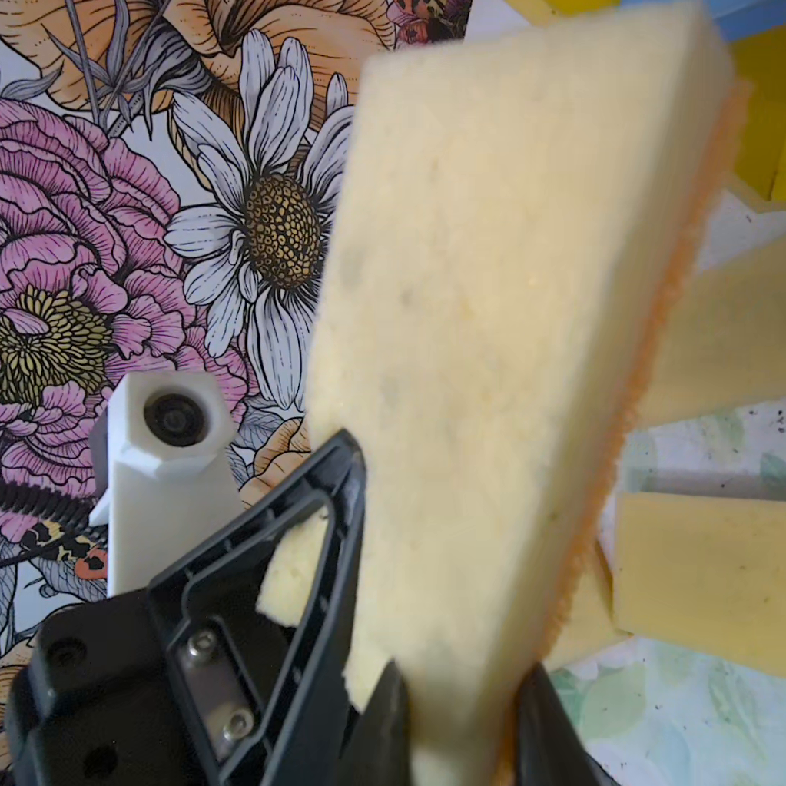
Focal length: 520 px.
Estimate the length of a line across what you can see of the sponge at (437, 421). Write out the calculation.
Actual size ~ 11.3 cm
Edge pixels: (345, 677), (583, 17)
Size in pixels = sqrt((583 - 345)**2 + (677 - 17)**2) = 702 px
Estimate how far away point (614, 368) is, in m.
0.067
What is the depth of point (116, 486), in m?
0.163
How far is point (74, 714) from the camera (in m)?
0.116
